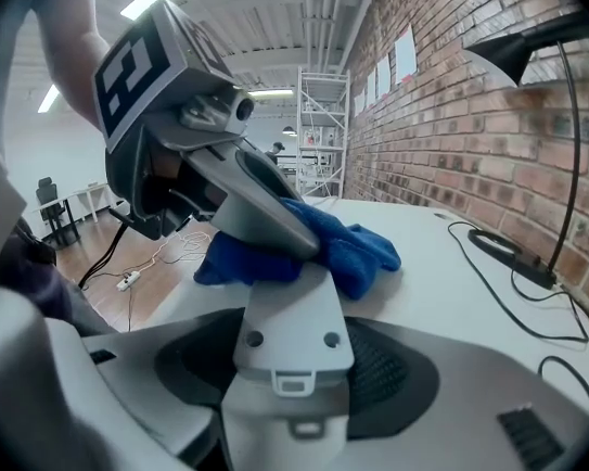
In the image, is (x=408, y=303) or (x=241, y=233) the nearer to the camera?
(x=241, y=233)

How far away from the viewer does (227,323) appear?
0.09 m

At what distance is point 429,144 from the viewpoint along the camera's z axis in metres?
0.49

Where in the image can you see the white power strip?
(128, 281)

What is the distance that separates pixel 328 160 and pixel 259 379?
2.92m

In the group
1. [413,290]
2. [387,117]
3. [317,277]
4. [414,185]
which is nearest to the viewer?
[317,277]

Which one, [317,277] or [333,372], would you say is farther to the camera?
[317,277]

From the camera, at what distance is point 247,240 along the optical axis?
0.10 metres

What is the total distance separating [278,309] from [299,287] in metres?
0.02

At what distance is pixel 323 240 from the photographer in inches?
4.55

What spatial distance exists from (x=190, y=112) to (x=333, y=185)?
2.42 metres

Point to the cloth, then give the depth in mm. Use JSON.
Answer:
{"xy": [351, 246], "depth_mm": 115}

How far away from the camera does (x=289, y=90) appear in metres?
2.94

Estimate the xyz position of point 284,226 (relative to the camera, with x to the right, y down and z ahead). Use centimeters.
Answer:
(-0.6, -0.5, 9.5)

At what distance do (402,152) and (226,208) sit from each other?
948 millimetres

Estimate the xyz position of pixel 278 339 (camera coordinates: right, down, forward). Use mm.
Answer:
(-9, 56, 80)

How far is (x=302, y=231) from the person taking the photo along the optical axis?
0.10 m

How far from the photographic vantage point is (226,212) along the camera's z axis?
0.09m

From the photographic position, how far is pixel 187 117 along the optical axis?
0.06 meters
